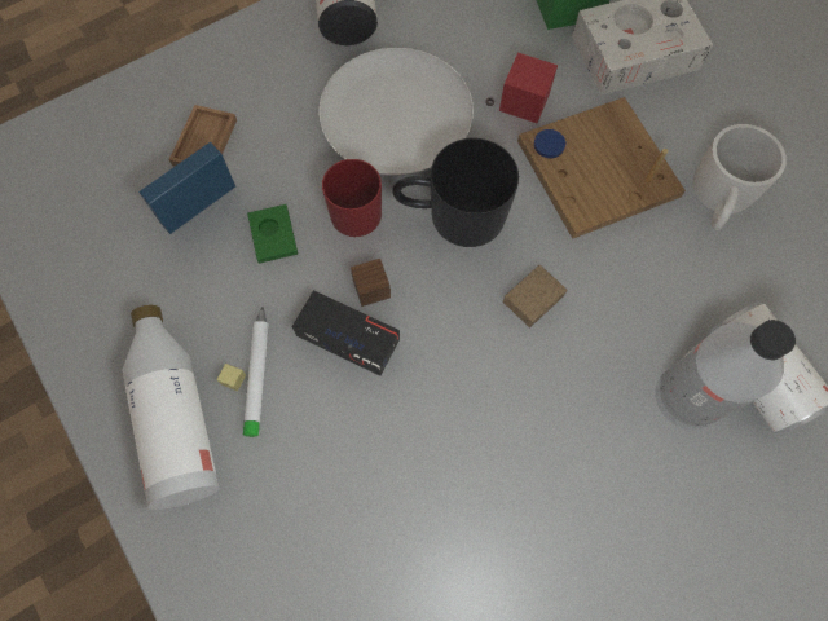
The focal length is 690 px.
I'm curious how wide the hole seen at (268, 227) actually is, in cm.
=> approximately 2.3 centimetres
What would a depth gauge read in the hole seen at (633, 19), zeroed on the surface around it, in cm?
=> approximately 1.6 centimetres
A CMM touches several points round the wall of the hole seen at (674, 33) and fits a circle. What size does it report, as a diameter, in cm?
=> approximately 2.3 centimetres
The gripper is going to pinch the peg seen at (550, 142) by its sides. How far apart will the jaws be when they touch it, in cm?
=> approximately 3.7 centimetres
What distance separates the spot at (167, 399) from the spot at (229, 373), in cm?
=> approximately 7.4 centimetres
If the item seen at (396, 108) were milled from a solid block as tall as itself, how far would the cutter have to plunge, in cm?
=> approximately 1.7 centimetres
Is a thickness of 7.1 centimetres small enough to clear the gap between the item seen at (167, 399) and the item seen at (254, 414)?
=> nope
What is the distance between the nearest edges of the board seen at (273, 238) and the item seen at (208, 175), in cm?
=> approximately 4.2 centimetres
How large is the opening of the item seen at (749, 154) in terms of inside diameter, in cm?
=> approximately 7.1 centimetres
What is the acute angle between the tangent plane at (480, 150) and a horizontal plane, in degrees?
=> approximately 89°
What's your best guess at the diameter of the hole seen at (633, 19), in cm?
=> approximately 4.9 centimetres
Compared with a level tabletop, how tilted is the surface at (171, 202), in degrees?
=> approximately 90°
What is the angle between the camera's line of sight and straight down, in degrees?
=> approximately 22°
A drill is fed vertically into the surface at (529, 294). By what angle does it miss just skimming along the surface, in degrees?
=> approximately 90°
